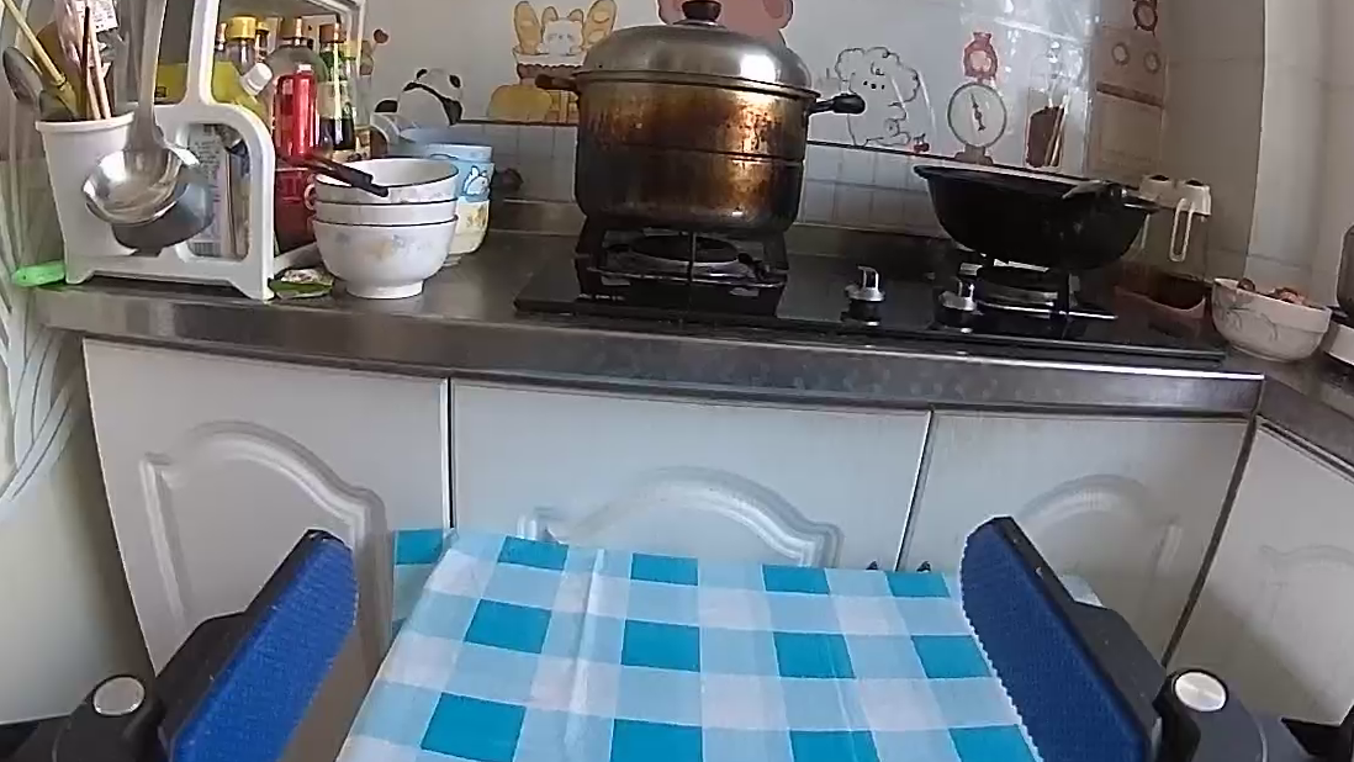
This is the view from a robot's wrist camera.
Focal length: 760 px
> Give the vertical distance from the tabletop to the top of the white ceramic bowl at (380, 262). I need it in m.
0.255 m
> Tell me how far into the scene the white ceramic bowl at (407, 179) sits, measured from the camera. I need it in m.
0.684 m
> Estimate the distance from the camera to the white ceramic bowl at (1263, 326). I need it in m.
0.658 m
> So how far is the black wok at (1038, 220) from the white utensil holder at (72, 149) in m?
0.940 m
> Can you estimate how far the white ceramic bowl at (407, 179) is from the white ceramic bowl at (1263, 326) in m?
0.940 m
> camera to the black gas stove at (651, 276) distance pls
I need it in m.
0.762 m
